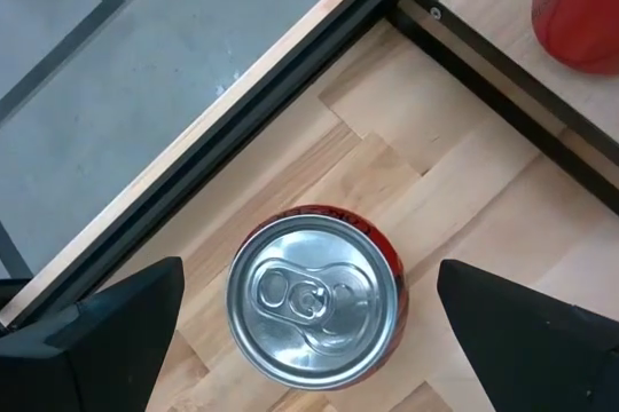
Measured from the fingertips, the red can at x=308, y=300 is 1.1 cm away.
